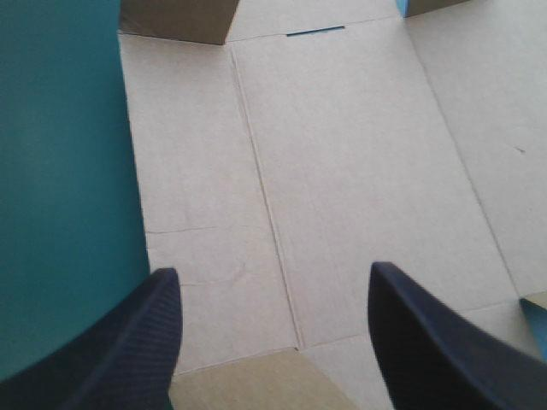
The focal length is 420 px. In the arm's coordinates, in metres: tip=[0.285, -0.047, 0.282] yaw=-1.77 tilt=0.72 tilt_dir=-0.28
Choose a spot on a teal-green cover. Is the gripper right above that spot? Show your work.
Teal-green cover: pixel (73, 248)
Where the gripper would land: (256, 322)
Error right in the image ≈ -0.138 m
Error up in the image ≈ 0.058 m
Image right, in the arm's axes = (cos(yaw), sin(yaw)) = (cos(-1.77), sin(-1.77)) = (-0.198, -0.980)
Image up, in the arm's axes = (-sin(yaw), cos(yaw)) = (0.980, -0.198)
Move = error right × image right + error up × image up = -0.138 × (-0.198, -0.980) + 0.058 × (0.980, -0.198) = (0.084, 0.124) m
New position = tip + move = (0.285, -0.047) + (0.084, 0.124) = (0.369, 0.077) m
Distance to move = √(0.084² + 0.124²) = 0.150 m
Lined up (within 0.02 m)? 0.150 ≥ 0.02, so no
